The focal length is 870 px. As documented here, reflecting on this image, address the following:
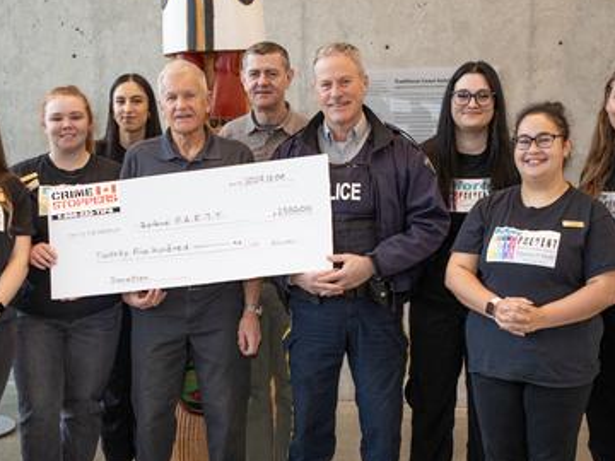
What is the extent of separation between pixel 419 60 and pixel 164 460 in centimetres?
282

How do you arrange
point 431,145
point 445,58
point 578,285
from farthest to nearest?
point 445,58 > point 431,145 > point 578,285

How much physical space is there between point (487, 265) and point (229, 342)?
0.84 m

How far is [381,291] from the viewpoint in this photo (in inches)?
107

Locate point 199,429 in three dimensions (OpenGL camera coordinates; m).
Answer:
(-0.43, -0.80, -3.43)

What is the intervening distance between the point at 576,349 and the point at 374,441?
0.70m

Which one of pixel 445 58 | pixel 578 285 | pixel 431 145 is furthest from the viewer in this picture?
pixel 445 58

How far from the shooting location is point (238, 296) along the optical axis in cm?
286

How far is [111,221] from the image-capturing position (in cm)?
283

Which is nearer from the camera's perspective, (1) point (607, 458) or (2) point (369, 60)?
(1) point (607, 458)

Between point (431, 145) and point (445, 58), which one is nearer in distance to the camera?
point (431, 145)

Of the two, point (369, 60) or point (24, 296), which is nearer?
point (24, 296)

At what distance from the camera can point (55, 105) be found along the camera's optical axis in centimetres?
281

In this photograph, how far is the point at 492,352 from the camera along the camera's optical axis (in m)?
2.56

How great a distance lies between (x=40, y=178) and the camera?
2.89 meters

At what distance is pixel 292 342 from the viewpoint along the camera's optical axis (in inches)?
112

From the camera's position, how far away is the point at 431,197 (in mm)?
2721

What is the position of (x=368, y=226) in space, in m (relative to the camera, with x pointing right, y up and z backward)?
(0.19, 0.01, -2.78)

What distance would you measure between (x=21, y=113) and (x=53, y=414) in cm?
271

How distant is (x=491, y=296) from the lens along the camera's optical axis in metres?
2.54

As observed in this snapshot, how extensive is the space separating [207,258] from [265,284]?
1.91ft

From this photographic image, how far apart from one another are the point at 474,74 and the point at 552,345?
90 centimetres

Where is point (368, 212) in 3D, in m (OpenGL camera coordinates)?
(0.19, 0.06, -2.77)
